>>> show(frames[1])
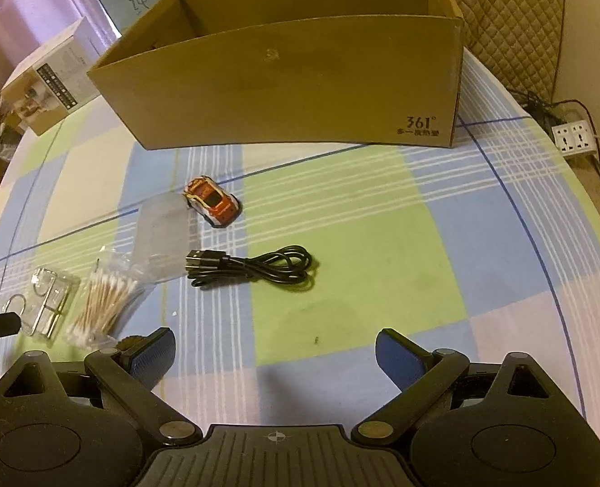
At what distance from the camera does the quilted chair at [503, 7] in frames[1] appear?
The depth is 496 mm.
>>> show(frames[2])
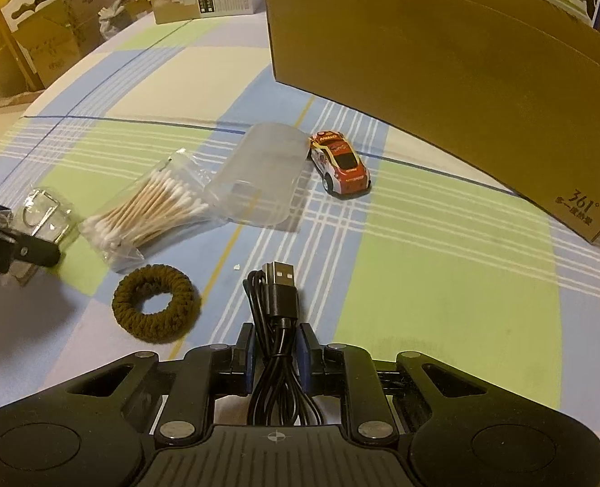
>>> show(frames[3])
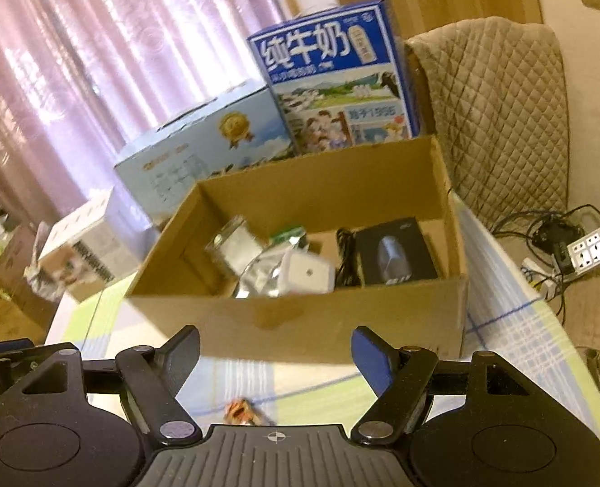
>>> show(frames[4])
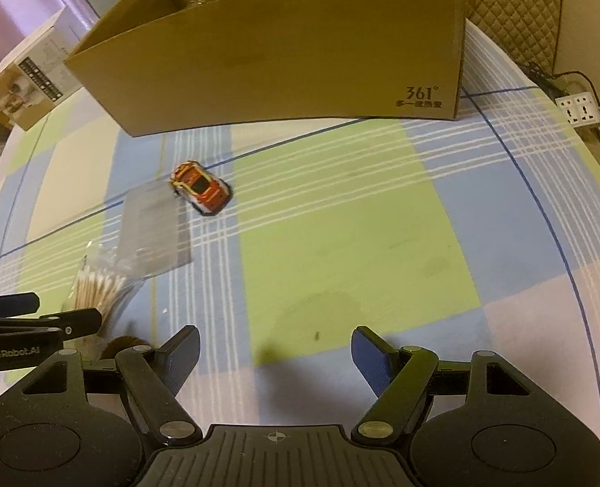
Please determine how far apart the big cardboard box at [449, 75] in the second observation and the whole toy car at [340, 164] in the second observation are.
Estimated: 106 mm.
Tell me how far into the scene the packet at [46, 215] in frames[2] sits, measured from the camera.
It's roughly 211 mm from the lens.
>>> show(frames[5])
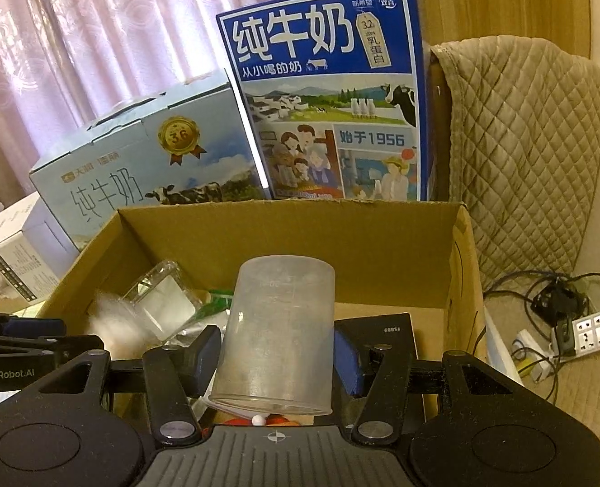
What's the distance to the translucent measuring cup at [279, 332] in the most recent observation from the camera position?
About 127 mm from the camera.
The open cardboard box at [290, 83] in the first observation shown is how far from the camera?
Looks like 252 mm.
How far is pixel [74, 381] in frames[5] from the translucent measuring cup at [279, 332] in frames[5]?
About 77 mm, straight-line.
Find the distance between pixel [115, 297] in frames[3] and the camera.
It's about 565 mm away.
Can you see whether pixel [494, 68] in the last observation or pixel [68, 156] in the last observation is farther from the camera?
I think pixel [494, 68] in the last observation.
